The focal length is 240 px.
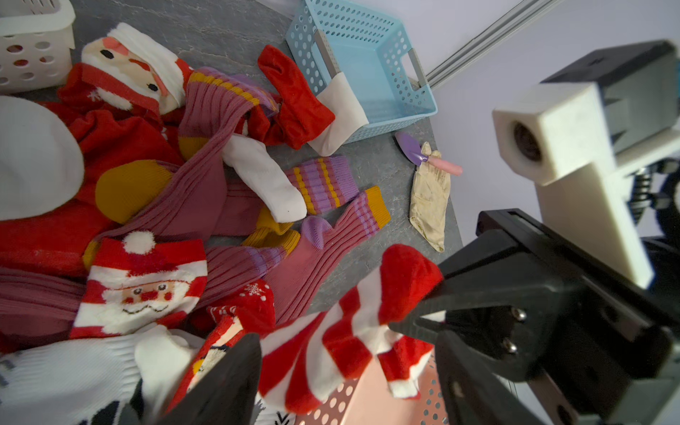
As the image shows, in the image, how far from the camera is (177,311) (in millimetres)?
208

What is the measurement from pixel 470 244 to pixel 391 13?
0.568m

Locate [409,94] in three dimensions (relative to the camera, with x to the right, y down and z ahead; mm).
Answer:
(162, -258, 557)

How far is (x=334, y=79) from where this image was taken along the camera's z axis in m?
0.339

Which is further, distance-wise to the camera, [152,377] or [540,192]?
[152,377]

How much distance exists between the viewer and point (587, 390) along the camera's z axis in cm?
9.3

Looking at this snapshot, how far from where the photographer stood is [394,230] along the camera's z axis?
473 mm

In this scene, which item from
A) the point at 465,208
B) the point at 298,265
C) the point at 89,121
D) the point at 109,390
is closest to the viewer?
the point at 109,390

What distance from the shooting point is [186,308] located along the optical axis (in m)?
0.210

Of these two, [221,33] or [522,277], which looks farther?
[221,33]

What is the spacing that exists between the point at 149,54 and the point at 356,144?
31.2cm

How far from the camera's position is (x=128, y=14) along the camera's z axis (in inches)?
10.49

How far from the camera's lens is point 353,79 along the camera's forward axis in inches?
19.34

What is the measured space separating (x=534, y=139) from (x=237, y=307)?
0.232 meters

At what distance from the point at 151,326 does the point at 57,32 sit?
21.2cm

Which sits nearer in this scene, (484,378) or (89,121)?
(484,378)

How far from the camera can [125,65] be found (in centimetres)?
21.9

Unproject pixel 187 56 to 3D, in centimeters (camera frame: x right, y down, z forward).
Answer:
(-18.7, -17.9, 29.7)

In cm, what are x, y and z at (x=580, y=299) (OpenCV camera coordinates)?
(9.4, 3.1, 9.3)

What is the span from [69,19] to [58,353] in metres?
0.209

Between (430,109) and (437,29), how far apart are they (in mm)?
209

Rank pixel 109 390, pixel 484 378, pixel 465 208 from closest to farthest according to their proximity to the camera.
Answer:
pixel 484 378 < pixel 109 390 < pixel 465 208

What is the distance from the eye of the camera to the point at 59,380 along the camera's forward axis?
151 mm
